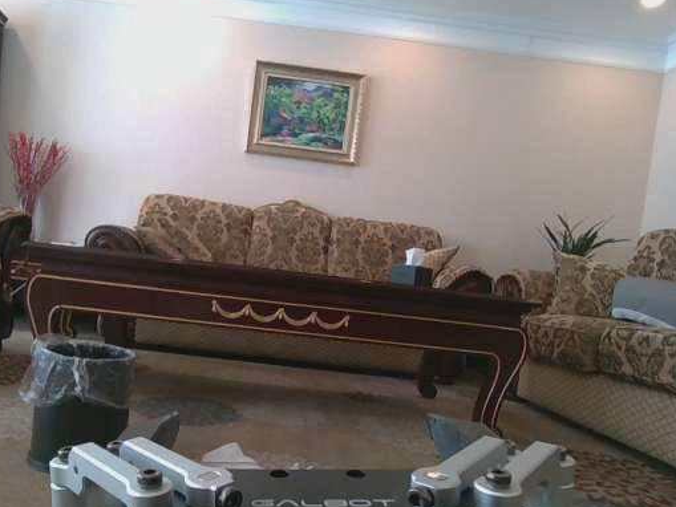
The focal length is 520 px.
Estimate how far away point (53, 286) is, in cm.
170.2
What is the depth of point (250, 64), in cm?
374.0
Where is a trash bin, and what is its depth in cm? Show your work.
Pixel: (77, 381)
Opposite edges: (22, 400), (128, 413)
Size in the image = sqrt((128 - 22)^2 + (413 - 400)^2) = 107 px
Physical size: about 24.1 cm
Depth = focal length * physical size / size in the image = 520 * 24.1 / 107 = 117.1 cm
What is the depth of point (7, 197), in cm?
365.5
